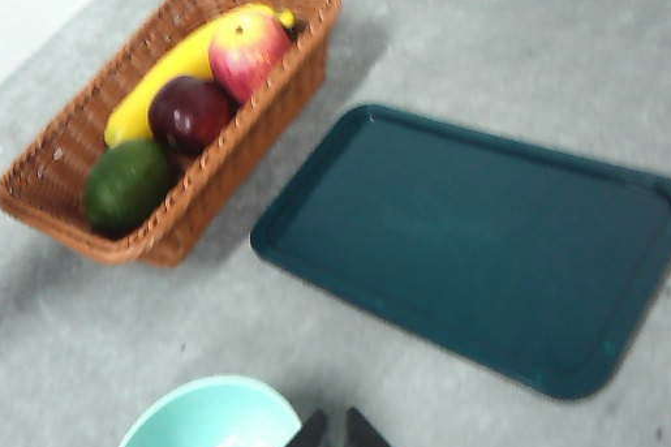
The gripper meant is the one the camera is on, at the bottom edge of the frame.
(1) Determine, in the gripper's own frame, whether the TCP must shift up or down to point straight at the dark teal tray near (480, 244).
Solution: down
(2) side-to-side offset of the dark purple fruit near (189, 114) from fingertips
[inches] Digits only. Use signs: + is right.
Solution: -4.5
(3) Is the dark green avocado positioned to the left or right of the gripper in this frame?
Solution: left
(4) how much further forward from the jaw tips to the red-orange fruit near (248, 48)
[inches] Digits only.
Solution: 15.9
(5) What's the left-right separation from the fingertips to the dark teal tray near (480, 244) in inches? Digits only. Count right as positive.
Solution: +3.8
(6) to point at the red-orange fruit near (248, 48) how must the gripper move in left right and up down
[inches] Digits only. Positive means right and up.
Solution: -2.7, +3.1
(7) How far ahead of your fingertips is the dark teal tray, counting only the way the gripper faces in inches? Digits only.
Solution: 10.4
